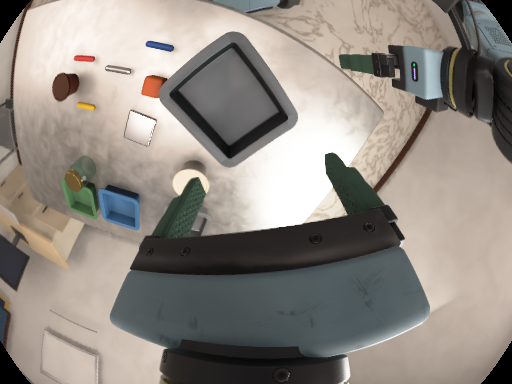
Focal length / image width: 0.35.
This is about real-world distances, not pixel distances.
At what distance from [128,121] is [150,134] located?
0.079m

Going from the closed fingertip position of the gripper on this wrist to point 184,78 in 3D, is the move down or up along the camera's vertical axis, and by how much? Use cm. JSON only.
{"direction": "up", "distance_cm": 21.6}

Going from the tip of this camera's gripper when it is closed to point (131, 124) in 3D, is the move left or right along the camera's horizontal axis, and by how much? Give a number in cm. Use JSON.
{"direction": "left", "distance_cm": 34.5}

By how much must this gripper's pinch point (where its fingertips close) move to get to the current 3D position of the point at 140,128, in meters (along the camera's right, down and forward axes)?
(-0.319, -0.158, 0.242)

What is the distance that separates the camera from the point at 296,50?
13.46 inches

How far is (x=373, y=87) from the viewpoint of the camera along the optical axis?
1.098 meters

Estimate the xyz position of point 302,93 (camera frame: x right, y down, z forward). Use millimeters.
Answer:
(125, -265, 419)

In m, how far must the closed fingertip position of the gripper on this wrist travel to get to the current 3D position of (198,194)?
0.057

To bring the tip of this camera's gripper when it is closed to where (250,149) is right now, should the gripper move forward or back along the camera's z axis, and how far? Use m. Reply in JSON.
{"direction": "forward", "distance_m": 0.269}

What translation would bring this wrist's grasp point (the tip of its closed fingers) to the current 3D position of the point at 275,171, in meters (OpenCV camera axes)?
(0.058, -0.051, 0.416)

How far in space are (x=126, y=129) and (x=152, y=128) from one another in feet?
0.278

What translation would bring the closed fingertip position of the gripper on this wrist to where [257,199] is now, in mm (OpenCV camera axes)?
(1, 42, 480)

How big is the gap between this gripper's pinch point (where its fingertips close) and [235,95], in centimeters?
34.1

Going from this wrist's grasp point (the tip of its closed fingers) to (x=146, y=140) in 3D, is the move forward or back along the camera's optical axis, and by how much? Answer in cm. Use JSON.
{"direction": "forward", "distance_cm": 26.7}

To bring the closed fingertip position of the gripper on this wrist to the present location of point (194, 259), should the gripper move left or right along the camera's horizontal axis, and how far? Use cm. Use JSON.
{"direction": "left", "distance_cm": 2.8}

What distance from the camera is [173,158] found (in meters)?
0.483

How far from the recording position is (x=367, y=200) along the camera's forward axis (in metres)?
0.081

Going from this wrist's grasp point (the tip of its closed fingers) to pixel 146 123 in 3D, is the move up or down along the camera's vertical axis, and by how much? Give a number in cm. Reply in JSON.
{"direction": "up", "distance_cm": 16.8}

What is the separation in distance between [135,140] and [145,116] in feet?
0.262

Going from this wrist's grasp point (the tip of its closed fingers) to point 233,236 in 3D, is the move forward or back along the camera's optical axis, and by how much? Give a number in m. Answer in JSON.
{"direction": "back", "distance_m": 0.084}
